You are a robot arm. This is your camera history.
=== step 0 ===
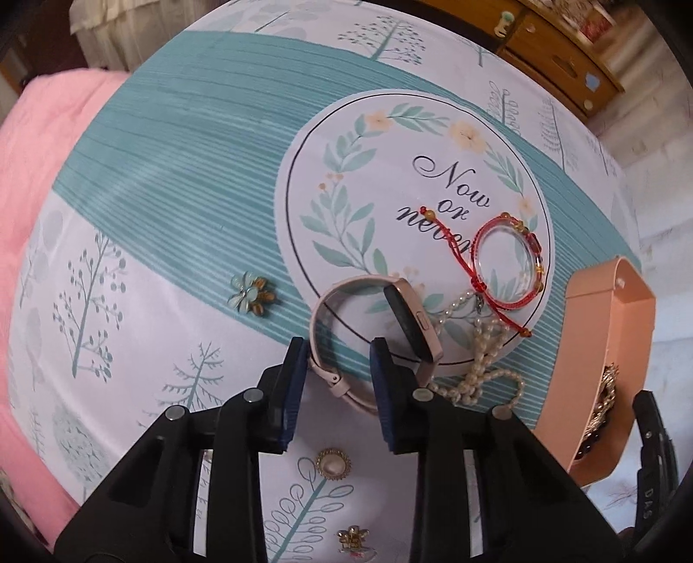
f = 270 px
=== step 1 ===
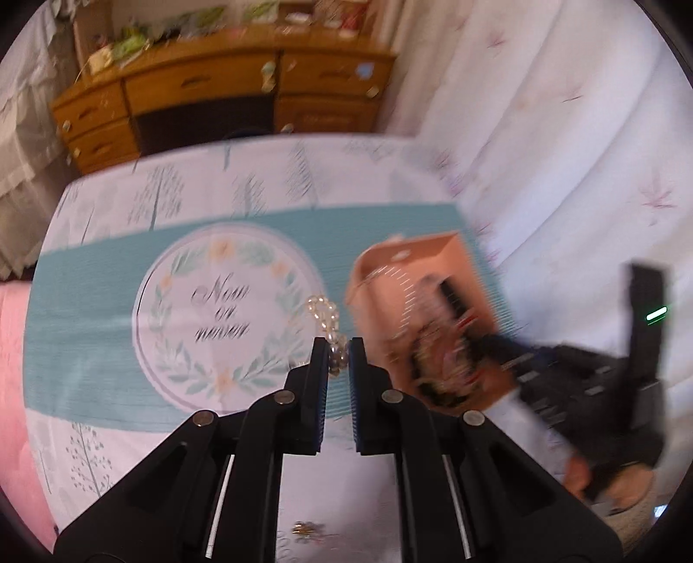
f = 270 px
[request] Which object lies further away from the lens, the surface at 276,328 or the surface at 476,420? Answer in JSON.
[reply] {"answer": "surface at 276,328"}
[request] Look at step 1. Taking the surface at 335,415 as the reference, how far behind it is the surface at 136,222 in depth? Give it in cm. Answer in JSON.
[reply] {"answer_cm": 6}
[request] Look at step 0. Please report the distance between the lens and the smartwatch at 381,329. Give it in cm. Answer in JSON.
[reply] {"answer_cm": 14}
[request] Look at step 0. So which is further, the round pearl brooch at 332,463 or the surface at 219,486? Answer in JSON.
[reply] {"answer": "round pearl brooch at 332,463"}
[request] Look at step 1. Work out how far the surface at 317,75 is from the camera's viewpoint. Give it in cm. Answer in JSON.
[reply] {"answer_cm": 63}
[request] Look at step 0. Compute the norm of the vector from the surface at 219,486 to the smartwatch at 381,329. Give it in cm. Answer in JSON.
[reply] {"answer_cm": 11}
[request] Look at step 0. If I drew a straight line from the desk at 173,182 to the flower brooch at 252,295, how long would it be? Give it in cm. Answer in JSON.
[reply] {"answer_cm": 9}
